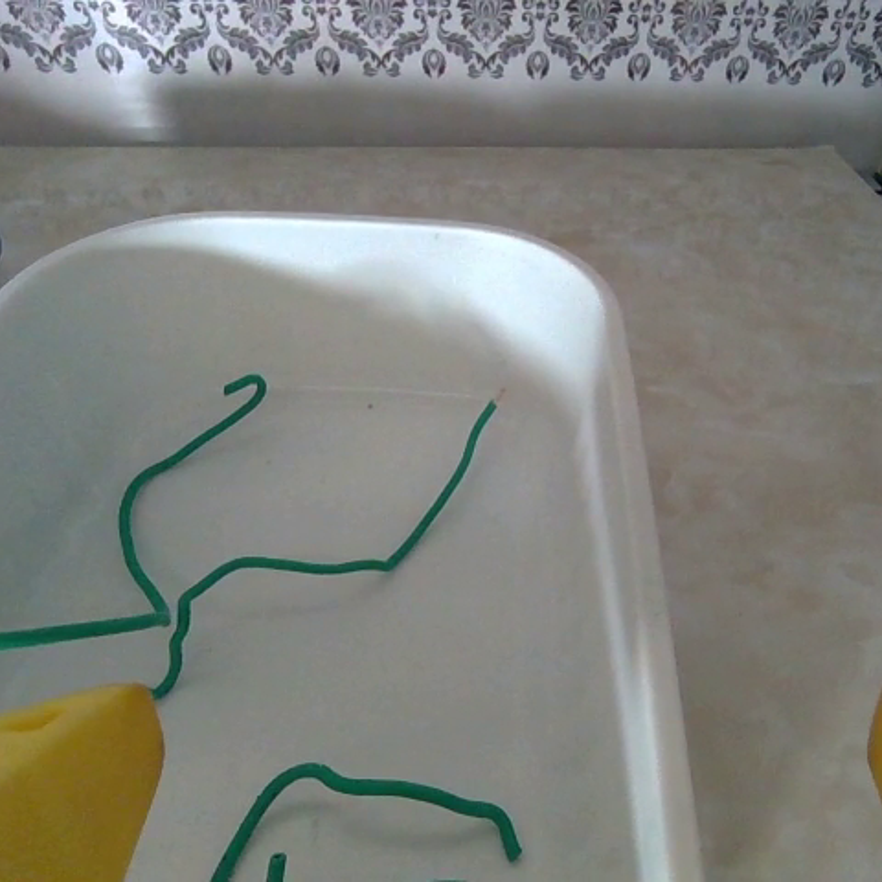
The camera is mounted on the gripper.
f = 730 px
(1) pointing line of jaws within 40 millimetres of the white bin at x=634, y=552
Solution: Yes
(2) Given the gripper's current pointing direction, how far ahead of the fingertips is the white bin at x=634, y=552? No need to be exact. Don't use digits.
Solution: Forty-eight millimetres
